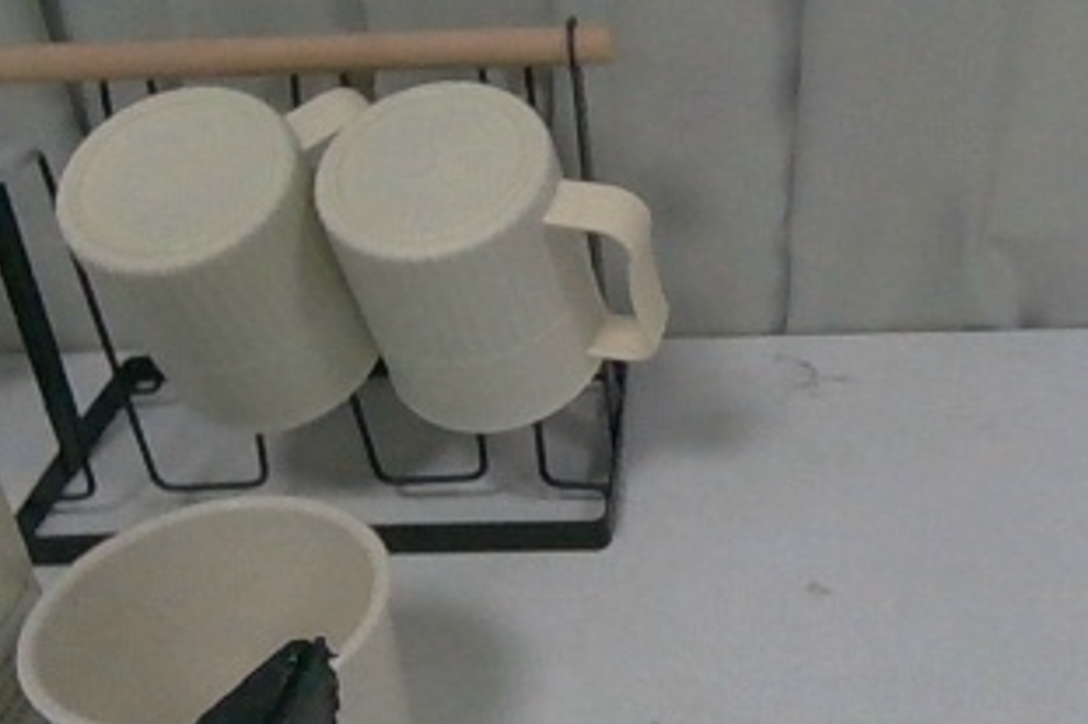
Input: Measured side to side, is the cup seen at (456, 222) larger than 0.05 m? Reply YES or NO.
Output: YES
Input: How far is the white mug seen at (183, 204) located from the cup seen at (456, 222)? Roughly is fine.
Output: 0.08 m
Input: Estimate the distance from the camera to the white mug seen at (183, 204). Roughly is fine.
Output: 0.42 m
